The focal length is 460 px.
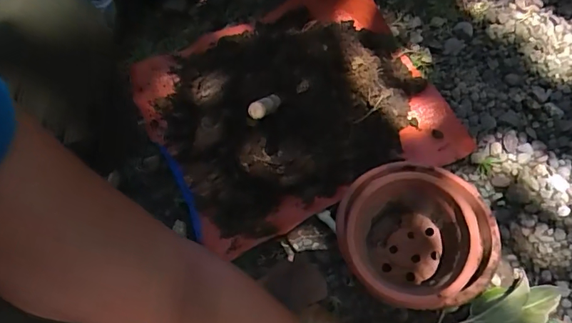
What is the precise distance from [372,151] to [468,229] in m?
0.28

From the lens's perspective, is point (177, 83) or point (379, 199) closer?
point (379, 199)

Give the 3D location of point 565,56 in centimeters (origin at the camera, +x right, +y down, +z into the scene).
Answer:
(54.9, -20.5, 89.8)

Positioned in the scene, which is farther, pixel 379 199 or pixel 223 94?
pixel 223 94

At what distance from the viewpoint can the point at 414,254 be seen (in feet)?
2.10

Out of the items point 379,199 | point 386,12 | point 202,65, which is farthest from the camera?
point 386,12

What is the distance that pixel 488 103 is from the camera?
2.828ft

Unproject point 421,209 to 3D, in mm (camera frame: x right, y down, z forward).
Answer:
(188, 66, 633)

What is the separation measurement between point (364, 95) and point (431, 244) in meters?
0.29

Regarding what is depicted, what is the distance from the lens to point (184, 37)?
1.02 meters

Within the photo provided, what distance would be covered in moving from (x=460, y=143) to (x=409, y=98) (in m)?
0.12

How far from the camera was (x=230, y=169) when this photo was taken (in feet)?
2.52

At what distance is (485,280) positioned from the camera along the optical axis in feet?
1.76

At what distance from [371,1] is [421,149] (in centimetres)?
31.7

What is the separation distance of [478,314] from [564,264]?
0.17m

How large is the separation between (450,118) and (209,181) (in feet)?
1.48

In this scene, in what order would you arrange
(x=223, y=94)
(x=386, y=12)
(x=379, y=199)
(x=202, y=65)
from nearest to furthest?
(x=379, y=199) → (x=223, y=94) → (x=202, y=65) → (x=386, y=12)

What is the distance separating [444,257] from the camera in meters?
0.62

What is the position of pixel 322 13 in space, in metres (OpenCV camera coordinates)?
(0.075, -0.308, 0.957)

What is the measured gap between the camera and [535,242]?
2.347 feet

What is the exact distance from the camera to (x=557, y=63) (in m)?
0.90

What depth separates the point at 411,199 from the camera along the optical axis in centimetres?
60.5

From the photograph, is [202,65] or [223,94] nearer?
[223,94]
